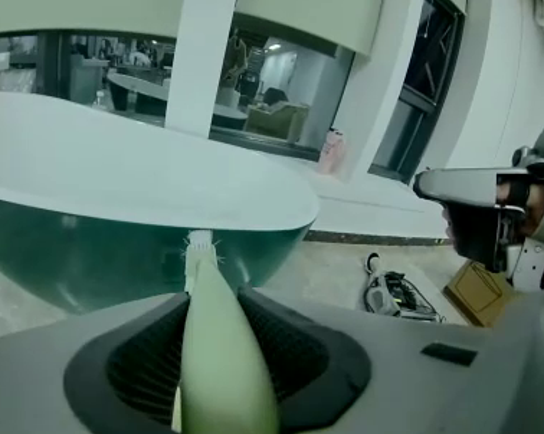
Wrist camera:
1. Find the depth of the point at (294, 107). Report lengths in centimetres.
Estimated at 128 centimetres.
2. Compared with the point at (167, 193), is the point at (373, 259) farther from the camera? True or false?
True
3. Who's closer to the camera, the point at (202, 193) or the point at (409, 213)?
I'd say the point at (202, 193).
